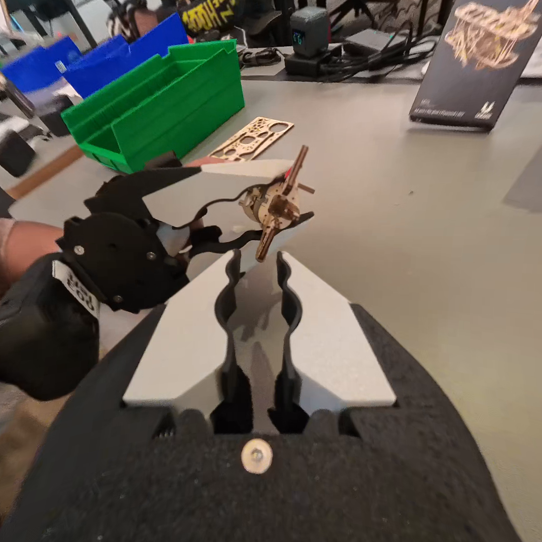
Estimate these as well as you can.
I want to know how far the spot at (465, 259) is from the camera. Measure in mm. roughly 234 mm
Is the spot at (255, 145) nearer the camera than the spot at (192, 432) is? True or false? false
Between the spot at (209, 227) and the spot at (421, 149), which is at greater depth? the spot at (421, 149)
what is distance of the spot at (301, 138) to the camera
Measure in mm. roughly 419 mm
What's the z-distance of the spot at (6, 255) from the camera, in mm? roughly 252 mm
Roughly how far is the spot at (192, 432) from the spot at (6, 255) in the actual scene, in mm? roughly 326 mm
